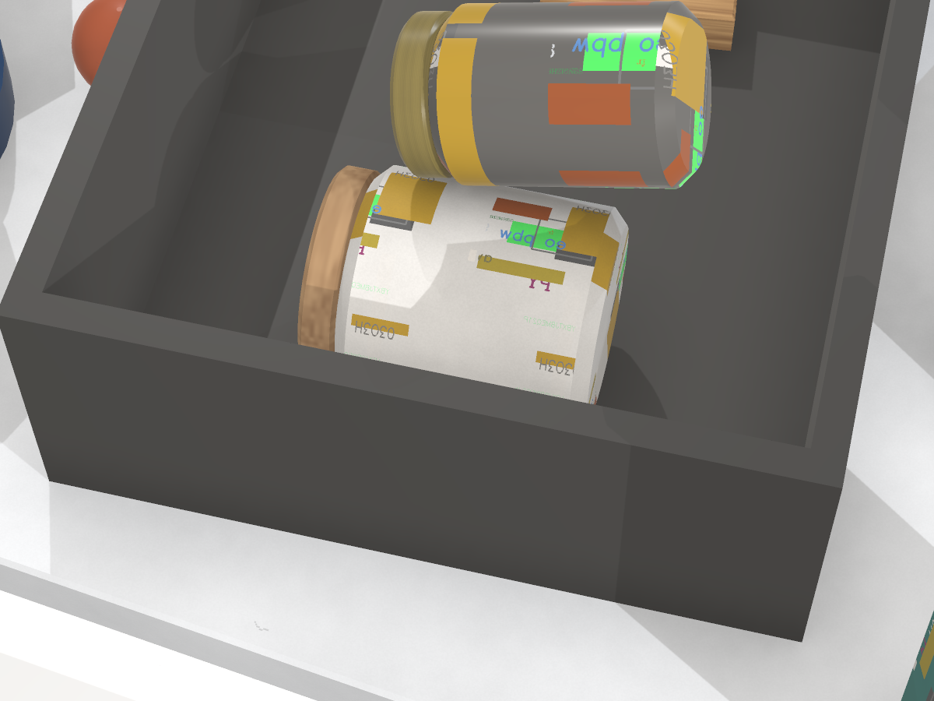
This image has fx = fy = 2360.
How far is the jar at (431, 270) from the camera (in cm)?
91.7
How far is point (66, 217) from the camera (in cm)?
85.1
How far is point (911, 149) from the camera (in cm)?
101.5
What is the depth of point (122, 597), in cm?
90.3
